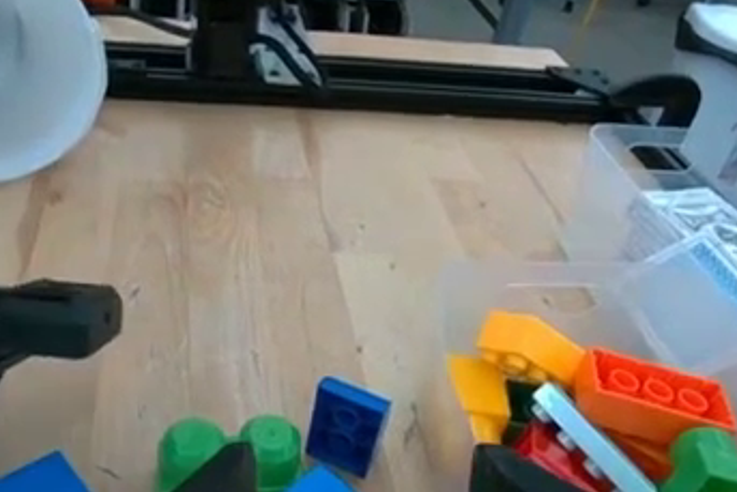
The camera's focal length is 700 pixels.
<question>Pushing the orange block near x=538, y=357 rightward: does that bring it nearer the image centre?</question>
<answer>no</answer>
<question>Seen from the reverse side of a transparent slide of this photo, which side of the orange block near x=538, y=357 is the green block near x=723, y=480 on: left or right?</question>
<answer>left</answer>
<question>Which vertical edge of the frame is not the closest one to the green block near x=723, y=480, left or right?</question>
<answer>left</answer>
